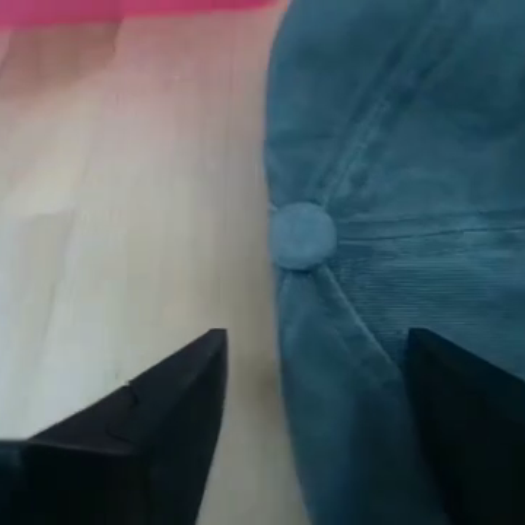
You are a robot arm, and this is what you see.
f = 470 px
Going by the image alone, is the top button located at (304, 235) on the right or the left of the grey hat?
left
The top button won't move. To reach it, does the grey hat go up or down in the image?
down
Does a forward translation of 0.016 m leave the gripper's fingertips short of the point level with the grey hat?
yes
